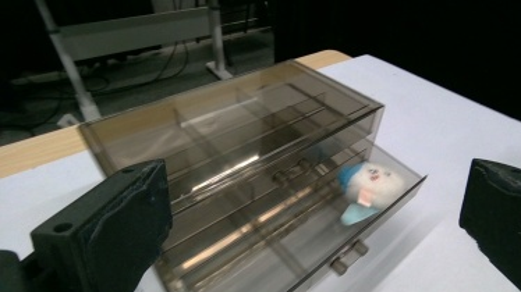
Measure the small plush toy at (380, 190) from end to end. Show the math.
Real size: about 5.1 cm
Edges: (346, 194), (403, 189)
Apparent size = sqrt((403 - 346)^2 + (194 - 189)^2) = 57 px
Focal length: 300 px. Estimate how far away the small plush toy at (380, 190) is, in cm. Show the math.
Depth = focal length * real size / apparent size = 300 * 5.1 / 57 = 26.8 cm
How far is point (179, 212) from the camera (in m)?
0.185
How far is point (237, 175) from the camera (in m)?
0.208
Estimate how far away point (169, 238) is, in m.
0.193
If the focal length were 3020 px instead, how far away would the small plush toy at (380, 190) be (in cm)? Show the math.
Depth = focal length * real size / apparent size = 3020 * 5.1 / 57 = 270.2 cm
